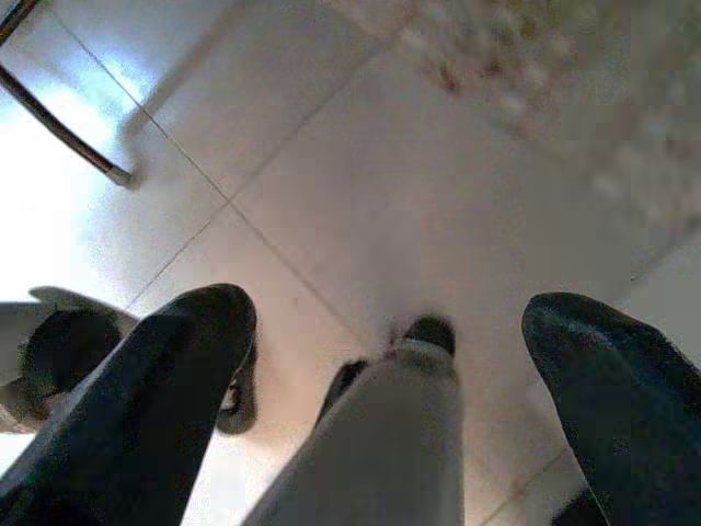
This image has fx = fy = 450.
Input: depth from camera for the tiled floor at (362,186)
Output: Close to 24.9 inches.
Input: What is the depth value of the point at (354,103)?
Output: About 25.3 inches from the camera.
Input: Please report the distance between the lens and the point at (146,174).
Output: It's 27.1 inches away.
Input: Estimate the distance between the camera and the point at (94,189).
Output: That's 27.7 inches.
Input: closest to cam between the point at (666,75) and the point at (89,391)?
Output: The point at (89,391), by the look of it.
Input: I need to know if the point at (655,370) is closer than 5.3 inches to the camera. (Y/N)
Output: Y
Input: Compute the depth of the point at (280,164) in camera coordinates.
Output: Looks like 25.7 inches.
